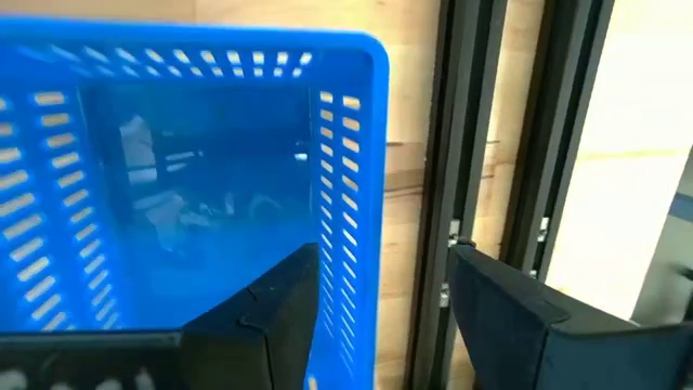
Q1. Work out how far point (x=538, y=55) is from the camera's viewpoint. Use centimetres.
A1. 17.5

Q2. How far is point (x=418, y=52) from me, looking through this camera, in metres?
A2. 0.162

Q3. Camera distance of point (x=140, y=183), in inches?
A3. 5.8

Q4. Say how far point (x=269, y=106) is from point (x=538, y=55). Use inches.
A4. 5.3

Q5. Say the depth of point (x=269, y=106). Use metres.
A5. 0.150

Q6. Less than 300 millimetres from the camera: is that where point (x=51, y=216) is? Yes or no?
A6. yes

